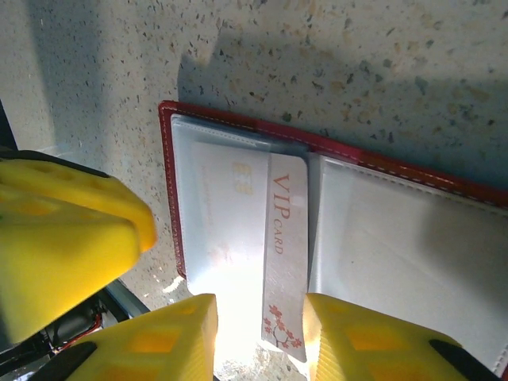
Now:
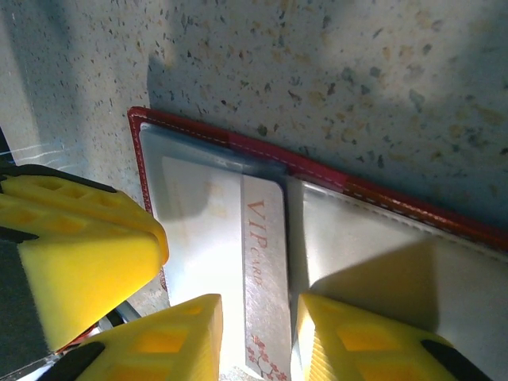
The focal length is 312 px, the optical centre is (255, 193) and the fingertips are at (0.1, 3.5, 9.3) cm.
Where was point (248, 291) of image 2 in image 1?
[269, 261]
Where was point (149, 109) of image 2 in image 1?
[178, 103]
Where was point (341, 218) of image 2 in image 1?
[356, 187]
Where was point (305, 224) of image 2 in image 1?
[324, 194]
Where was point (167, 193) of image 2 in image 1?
[195, 176]
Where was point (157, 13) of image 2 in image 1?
[193, 18]
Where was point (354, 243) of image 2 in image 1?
[368, 208]
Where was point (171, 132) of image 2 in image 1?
[202, 122]
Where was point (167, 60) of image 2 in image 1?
[199, 58]
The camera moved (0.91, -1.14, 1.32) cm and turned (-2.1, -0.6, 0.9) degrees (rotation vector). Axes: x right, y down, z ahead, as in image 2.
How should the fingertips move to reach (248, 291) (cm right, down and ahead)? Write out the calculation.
Match in image 1: (269, 261)
Lens distortion: small
Corrected for the turn = (269, 261) rotated by (2.1, 0.6, -0.9) degrees = (273, 249)
Disparity in y = 249 - 291 = -42 px
Pixels from centre = 249 - 193 = 56 px
Depth = (focal length · move down - pixels from centre · move ahead) / disparity = (312 · (-1.14) - 56 · 1.32) / (-42) = (-355.68 - 73.92) / (-42) = -429.6 / (-42) = 10.2 cm
Right of the camera = (x - centre x) · depth / focal length = (248 - 255) · 10.2 / 312 = -0.2 cm
Down from the camera = (y - centre y) · depth / focal length = (291 - 193) · 10.2 / 312 = 3.2 cm
Offset = (right, down, depth) - fingertips = (-0.2, 3.2, 10.2) - (0.1, 3.5, 9.3) = (-0.3, -0.3, 0.9) cm
Between the fingers? maybe
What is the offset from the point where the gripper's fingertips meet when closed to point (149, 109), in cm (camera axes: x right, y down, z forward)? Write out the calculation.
Match in image 1: (178, 103)
Lens distortion: small
Corrected for the turn = (178, 103) rotated by (2.1, 0.6, -0.9) degrees = (179, 92)
Disparity in x = 179 - 149 = 30 px
Pixels from centre = 179 - 255 = -76 px
Depth = (focal length · move right - pixels from centre · move ahead) / disparity = (312 · 0.91 - (-76) · 1.32) / 30 = (283.92 - (-100.32)) / 30 = 384.24 / 30 = 12.8 cm
Right of the camera = (x - centre x) · depth / focal length = (149 - 255) · 12.8 / 312 = -4.3 cm
Down from the camera = (y - centre y) · depth / focal length = (109 - 193) · 12.8 / 312 = -3.4 cm
Offset = (right, down, depth) - fingertips = (-4.3, -3.4, 12.8) - (0.1, 3.5, 9.3) = (-4.4, -6.9, 3.5) cm
Between the fingers? no
